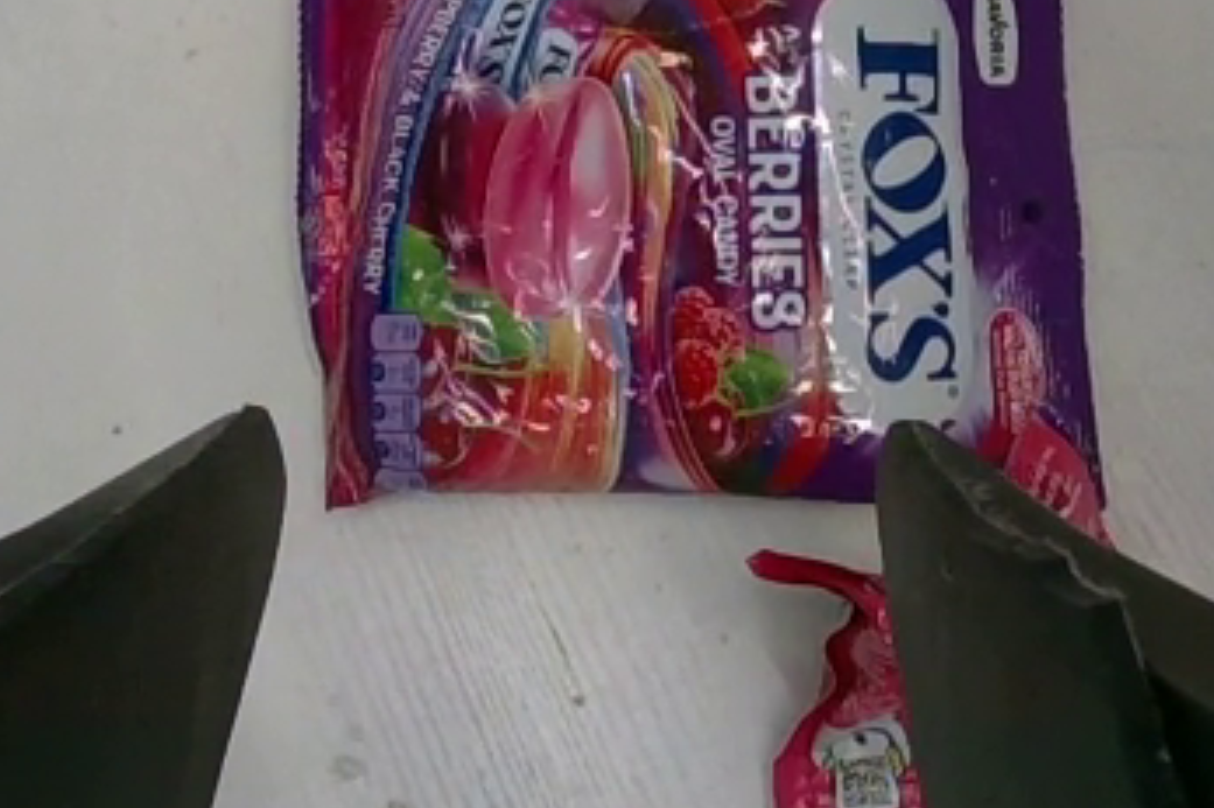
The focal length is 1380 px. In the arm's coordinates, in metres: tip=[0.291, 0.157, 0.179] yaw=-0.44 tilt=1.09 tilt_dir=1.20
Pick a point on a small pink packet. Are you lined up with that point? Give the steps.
Small pink packet: pixel (848, 785)
Going straight down, the gripper lands at: (697, 520)
Offset right in the image ≈ 0.033 m
Offset up in the image ≈ -0.055 m
Image right, in the arm's axes = (cos(yaw), sin(yaw)) = (cos(-0.44), sin(-0.44)) = (0.905, -0.426)
Image up, in the arm's axes = (-sin(yaw), cos(yaw)) = (0.426, 0.905)
Move = offset right * image right + offset up * image up = 0.033 * (0.905, -0.426) + (-0.055) * (0.426, 0.905) = (0.006, -0.064) m
Goal = tip + move = (0.291, 0.157) + (0.006, -0.064) = (0.297, 0.093) m
Distance to move = sqrt(0.006^2 + (-0.064)^2) = 0.064 m
Lined up (within 0.02 m)? 0.064 >= 0.02, so no
